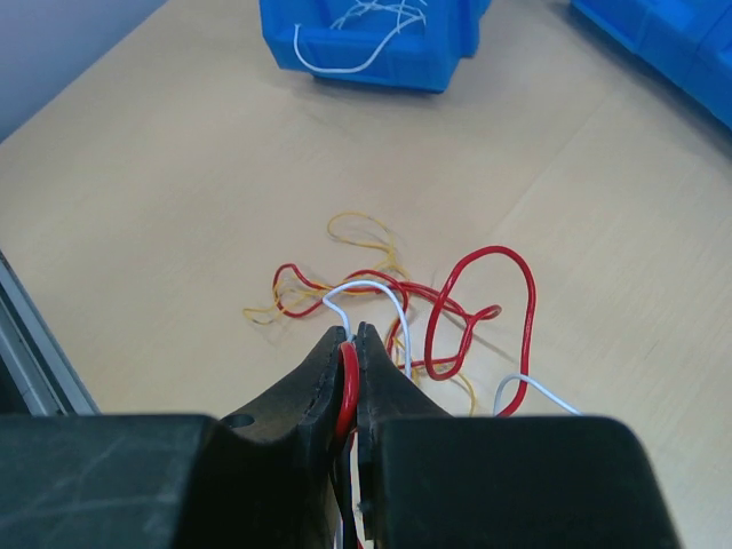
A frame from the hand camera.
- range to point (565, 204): 28.5 centimeters
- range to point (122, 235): 37.4 centimeters
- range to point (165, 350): 31.5 centimeters
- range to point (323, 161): 35.2 centimeters
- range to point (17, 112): 53.1 centimeters
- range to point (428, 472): 3.1 centimeters
